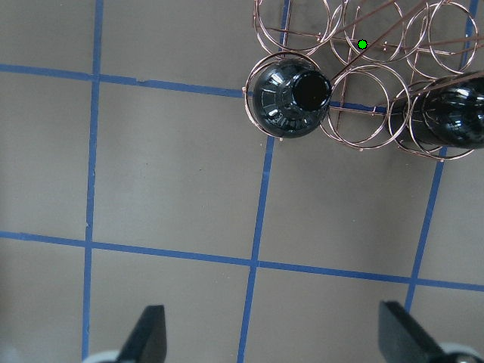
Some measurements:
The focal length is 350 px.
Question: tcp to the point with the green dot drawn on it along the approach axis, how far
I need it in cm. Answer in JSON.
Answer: {"estimate_cm": 31.9}

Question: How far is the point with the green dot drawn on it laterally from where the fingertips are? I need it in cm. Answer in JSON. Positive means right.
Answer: {"right_cm": 14.3}

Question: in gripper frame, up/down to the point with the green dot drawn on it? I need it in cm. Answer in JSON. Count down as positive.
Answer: {"down_cm": -20.9}

